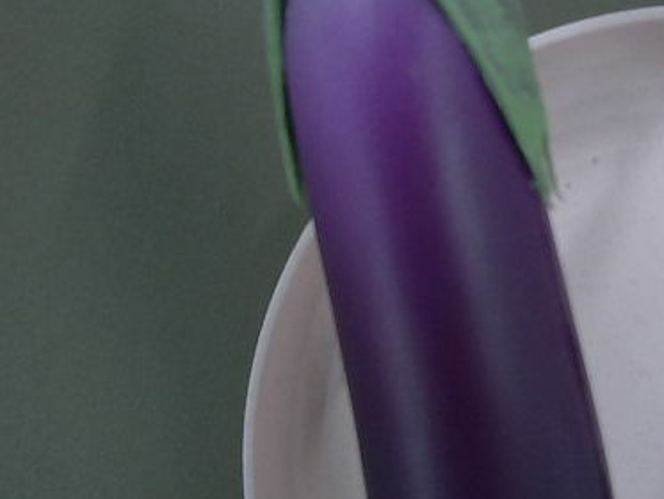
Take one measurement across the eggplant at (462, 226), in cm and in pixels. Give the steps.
True span ~ 3.6 cm
Edges: (321, 254), (545, 211)
Span in pixels = sqrt((545 - 321)**2 + (254 - 211)**2) = 228 px
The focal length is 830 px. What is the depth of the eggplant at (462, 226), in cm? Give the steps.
Distance from the camera = focal length * true span / span in pixels = 830 * 3.6 / 228 = 13.1 cm
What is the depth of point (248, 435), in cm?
19.4
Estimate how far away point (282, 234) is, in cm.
22.4
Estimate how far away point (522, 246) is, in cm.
12.5
